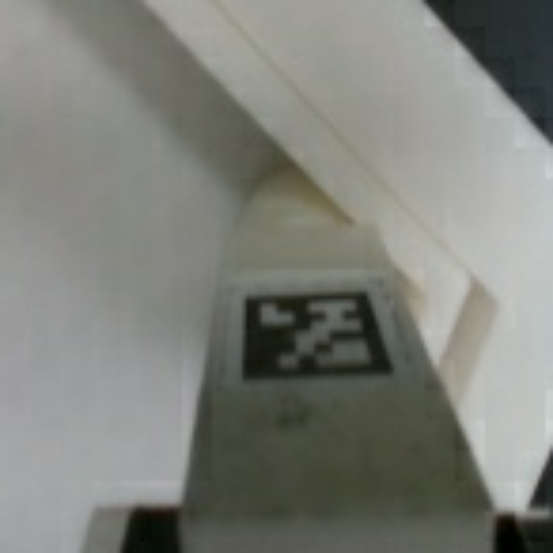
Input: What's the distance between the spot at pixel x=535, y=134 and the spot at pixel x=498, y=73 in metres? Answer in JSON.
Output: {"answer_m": 0.028}
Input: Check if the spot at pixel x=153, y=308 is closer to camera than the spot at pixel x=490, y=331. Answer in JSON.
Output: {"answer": false}
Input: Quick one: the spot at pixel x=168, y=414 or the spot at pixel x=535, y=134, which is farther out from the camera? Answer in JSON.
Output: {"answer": "spot at pixel x=168, y=414"}
